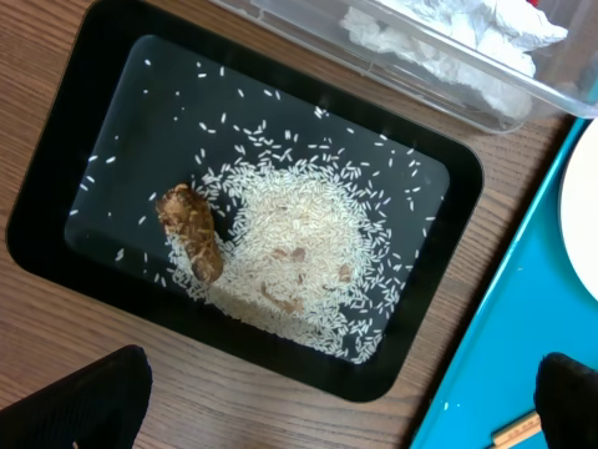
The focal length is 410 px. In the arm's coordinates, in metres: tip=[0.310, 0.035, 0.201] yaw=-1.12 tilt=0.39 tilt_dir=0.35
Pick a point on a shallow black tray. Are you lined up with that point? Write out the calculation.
Shallow black tray: pixel (121, 20)
Going straight down, the gripper lands at: (332, 252)
Gap right in the image ≈ -0.138 m
Gap up in the image ≈ 0.153 m
Image right, in the arm's axes = (cos(yaw), sin(yaw)) = (cos(-1.12), sin(-1.12)) = (0.436, -0.900)
Image up, in the arm's axes = (-sin(yaw), cos(yaw)) = (0.900, 0.436)
Move = gap right × image right + gap up × image up = -0.138 × (0.436, -0.900) + 0.153 × (0.900, 0.436) = (0.078, 0.191) m
New position = tip + move = (0.310, 0.035) + (0.078, 0.191) = (0.388, 0.226) m
Length of the move = √(0.078² + 0.191²) = 0.206 m
Lined up (within 0.02 m)? 0.206 ≥ 0.02, so no
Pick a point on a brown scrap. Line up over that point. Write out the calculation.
Brown scrap: pixel (182, 206)
Going straight down, the gripper lands at: (332, 252)
Gap right in the image ≈ -0.100 m
Gap up in the image ≈ 0.033 m
Image right, in the arm's axes = (cos(yaw), sin(yaw)) = (cos(-1.12), sin(-1.12)) = (0.436, -0.900)
Image up, in the arm's axes = (-sin(yaw), cos(yaw)) = (0.900, 0.436)
Move = gap right × image right + gap up × image up = -0.100 × (0.436, -0.900) + 0.033 × (0.900, 0.436) = (-0.014, 0.104) m
New position = tip + move = (0.310, 0.035) + (-0.014, 0.104) = (0.296, 0.139) m
Length of the move = √((-0.014)² + 0.104²) = 0.105 m
Already lined up (within 0.02 m)? 0.105 ≥ 0.02, so no
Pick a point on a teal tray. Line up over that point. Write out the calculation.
Teal tray: pixel (538, 317)
Going straight down, the gripper lands at: (332, 252)
Gap right in the image ≈ 0.159 m
Gap up in the image ≈ -0.050 m
Image right, in the arm's axes = (cos(yaw), sin(yaw)) = (cos(-1.12), sin(-1.12)) = (0.436, -0.900)
Image up, in the arm's axes = (-sin(yaw), cos(yaw)) = (0.900, 0.436)
Move = gap right × image right + gap up × image up = 0.159 × (0.436, -0.900) + (-0.050) × (0.900, 0.436) = (0.024, -0.165) m
New position = tip + move = (0.310, 0.035) + (0.024, -0.165) = (0.334, -0.130) m
Length of the move = √(0.024² + (-0.165)²) = 0.167 m
Already lined up (within 0.02 m)? 0.167 ≥ 0.02, so no
